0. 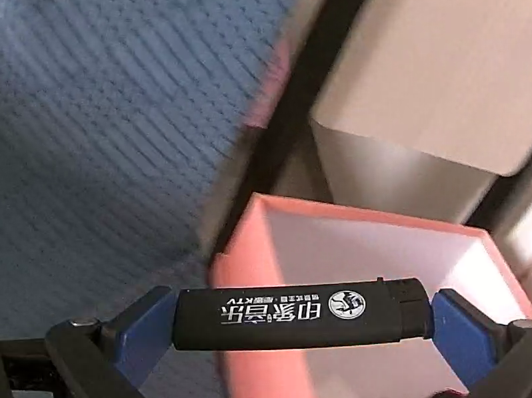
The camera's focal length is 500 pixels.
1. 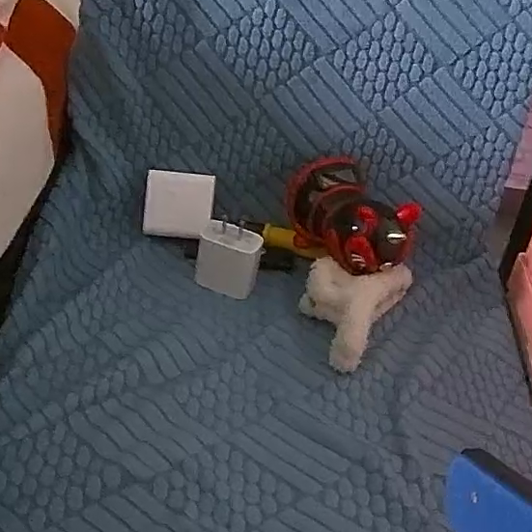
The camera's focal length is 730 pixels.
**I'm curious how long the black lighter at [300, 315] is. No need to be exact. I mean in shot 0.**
71 mm, roughly.

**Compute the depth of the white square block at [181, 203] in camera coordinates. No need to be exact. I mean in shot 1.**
That's 559 mm.

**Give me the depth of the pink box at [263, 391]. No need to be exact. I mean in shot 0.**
The pink box at [263, 391] sits about 370 mm away.

